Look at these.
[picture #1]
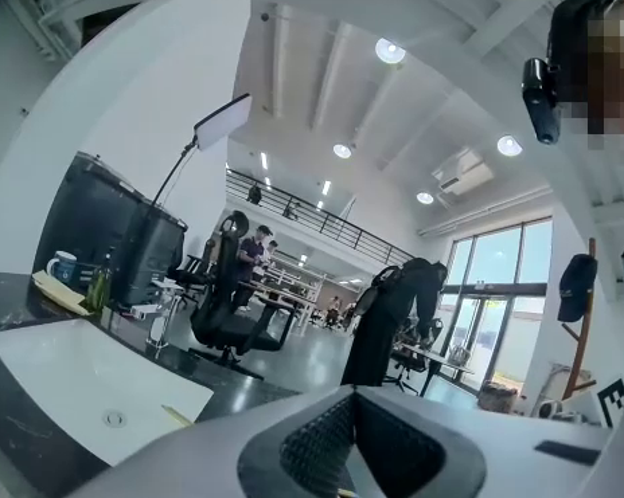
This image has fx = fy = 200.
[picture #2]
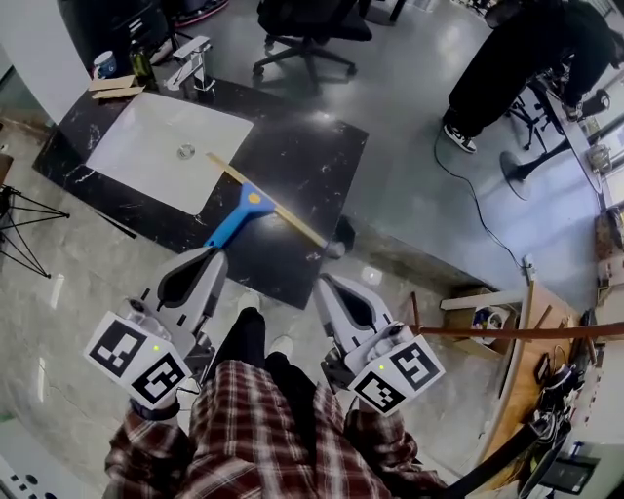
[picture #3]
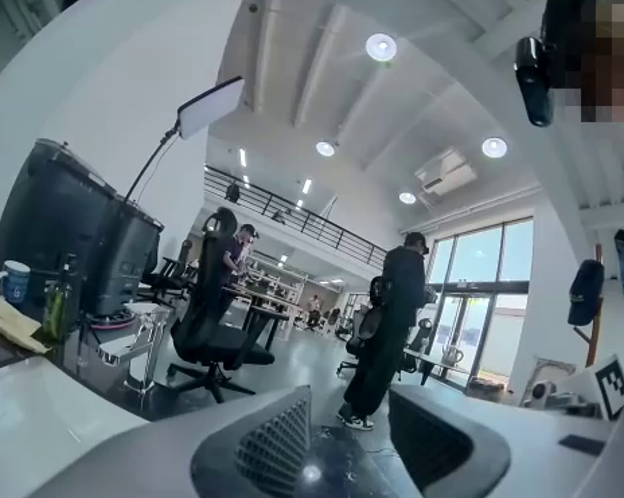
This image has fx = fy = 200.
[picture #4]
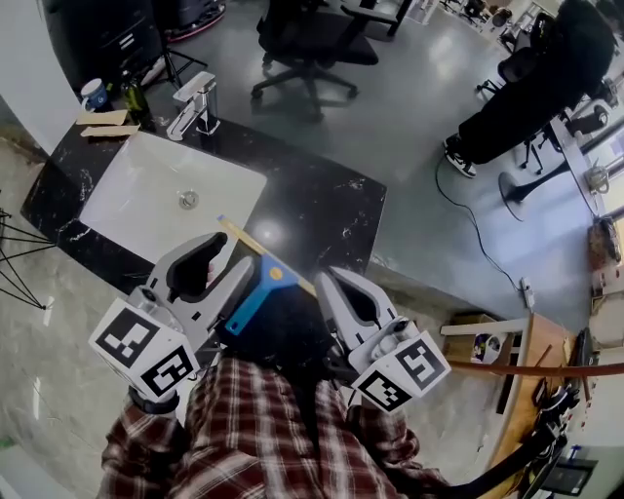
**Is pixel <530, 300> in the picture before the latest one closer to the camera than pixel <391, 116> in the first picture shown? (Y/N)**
Y

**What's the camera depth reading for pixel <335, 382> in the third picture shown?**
7.5 ft

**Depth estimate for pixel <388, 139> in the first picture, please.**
18.3 ft

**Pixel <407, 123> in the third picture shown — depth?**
14.8 ft

